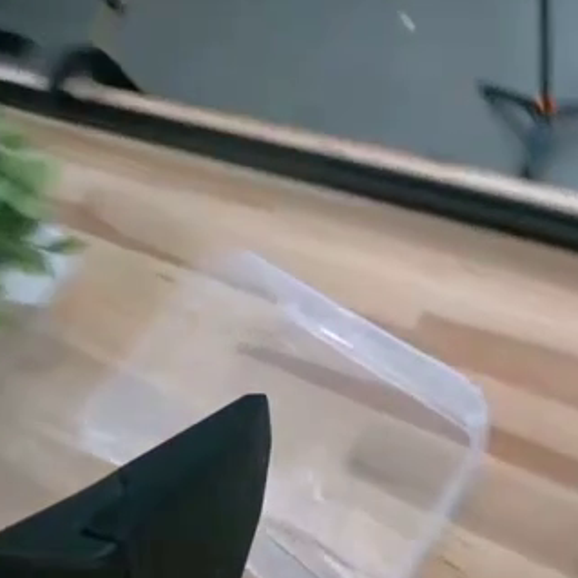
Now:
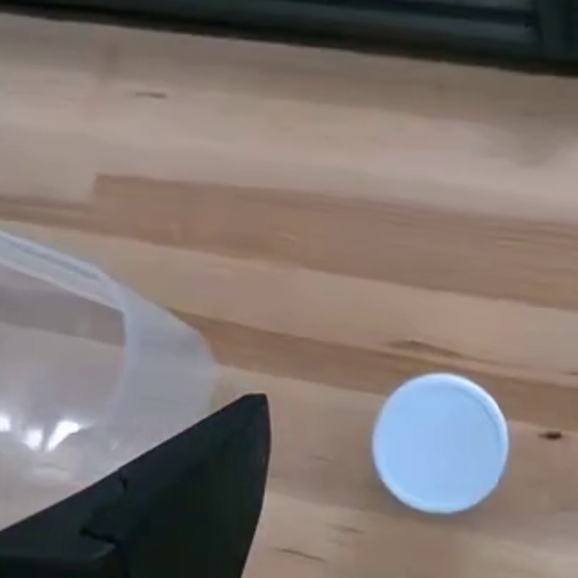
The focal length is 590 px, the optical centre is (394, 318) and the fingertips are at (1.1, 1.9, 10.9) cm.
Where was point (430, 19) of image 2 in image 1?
out of view
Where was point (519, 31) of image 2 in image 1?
out of view
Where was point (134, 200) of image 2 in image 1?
[442, 333]
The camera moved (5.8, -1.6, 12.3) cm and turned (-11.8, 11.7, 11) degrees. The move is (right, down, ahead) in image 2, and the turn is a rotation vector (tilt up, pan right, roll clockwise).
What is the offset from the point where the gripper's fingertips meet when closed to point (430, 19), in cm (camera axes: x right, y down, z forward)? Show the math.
Same point in image 1: out of view, so can't triangulate
Depth ≈ 23.3 cm
Right of the camera = (x - centre x) * depth / focal length = (430 - 394) * 23.3 / 590 = 1.4 cm
Down from the camera = (y - centre y) * depth / focal length = (19 - 318) * 23.3 / 590 = -11.8 cm
Offset = (right, down, depth) - fingertips = (1.4, -11.8, 23.3) - (1.1, 1.9, 10.9) = (0.3, -13.7, 12.4) cm
Is that point where the fingertips would close? no
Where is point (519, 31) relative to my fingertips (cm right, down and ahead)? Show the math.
Same point in image 1: out of view, so can't triangulate
Depth ≈ 22.8 cm
Right of the camera = (x - centre x) * depth / focal length = (519 - 394) * 22.8 / 590 = 4.8 cm
Down from the camera = (y - centre y) * depth / focal length = (31 - 318) * 22.8 / 590 = -11.1 cm
Offset = (right, down, depth) - fingertips = (4.8, -11.1, 22.8) - (1.1, 1.9, 10.9) = (3.7, -13.0, 11.9) cm
Is that point where the fingertips would close? no
